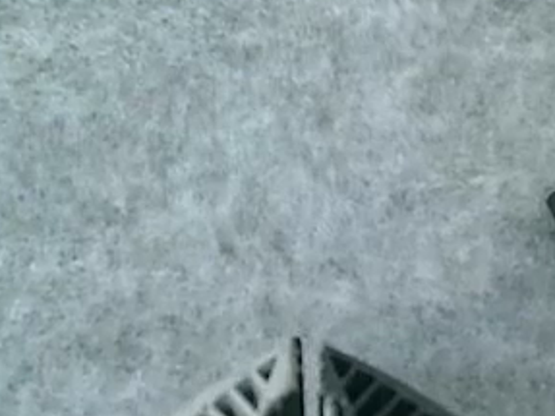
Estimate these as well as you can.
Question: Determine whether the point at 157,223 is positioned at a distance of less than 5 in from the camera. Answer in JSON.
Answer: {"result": false}

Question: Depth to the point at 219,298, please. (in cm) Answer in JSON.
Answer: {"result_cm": 17.9}

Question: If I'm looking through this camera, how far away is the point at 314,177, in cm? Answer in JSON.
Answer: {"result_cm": 19.0}

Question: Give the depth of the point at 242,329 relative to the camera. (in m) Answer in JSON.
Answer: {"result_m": 0.176}

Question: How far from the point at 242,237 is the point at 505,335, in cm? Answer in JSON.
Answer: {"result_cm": 5.8}

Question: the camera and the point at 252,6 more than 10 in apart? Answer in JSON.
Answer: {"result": false}

